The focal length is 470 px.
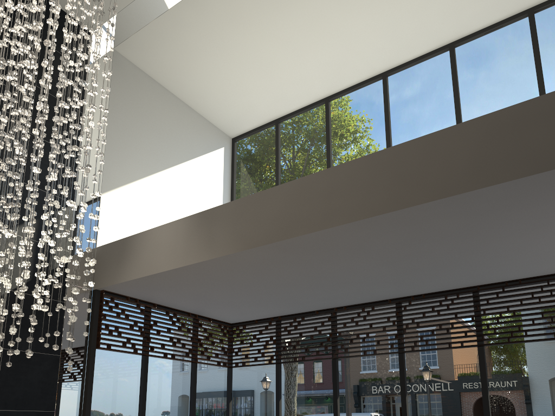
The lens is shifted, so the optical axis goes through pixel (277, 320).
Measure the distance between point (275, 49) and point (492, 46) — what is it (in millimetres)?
2583

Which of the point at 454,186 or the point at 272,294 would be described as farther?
the point at 272,294

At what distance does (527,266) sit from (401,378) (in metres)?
1.78

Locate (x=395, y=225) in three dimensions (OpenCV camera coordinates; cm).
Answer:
(88, -71, 349)

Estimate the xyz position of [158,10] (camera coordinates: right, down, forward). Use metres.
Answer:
(-1.35, -3.52, 5.30)

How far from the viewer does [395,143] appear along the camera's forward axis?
5978 millimetres

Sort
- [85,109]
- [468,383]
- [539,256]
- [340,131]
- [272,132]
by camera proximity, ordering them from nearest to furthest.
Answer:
[539,256] < [468,383] < [85,109] < [340,131] < [272,132]

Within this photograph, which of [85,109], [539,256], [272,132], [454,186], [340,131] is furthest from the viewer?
[272,132]

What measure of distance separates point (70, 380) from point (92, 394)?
0.96 feet

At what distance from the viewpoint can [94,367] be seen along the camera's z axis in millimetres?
5059

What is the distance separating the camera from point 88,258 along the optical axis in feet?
11.0

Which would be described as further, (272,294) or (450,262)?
(272,294)

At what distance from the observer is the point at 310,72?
6254mm

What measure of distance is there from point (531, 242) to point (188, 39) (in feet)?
15.2

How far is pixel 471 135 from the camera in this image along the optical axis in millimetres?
3039

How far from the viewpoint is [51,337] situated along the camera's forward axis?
4707mm

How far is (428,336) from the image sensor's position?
17.3 ft

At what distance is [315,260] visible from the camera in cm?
425

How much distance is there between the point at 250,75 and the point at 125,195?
2394 millimetres

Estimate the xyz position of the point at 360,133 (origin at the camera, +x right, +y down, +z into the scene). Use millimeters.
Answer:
(1123, -2522, 6309)

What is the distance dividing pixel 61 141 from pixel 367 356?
3.87 m

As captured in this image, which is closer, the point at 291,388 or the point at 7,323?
the point at 7,323

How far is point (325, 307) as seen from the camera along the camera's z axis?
19.7 ft
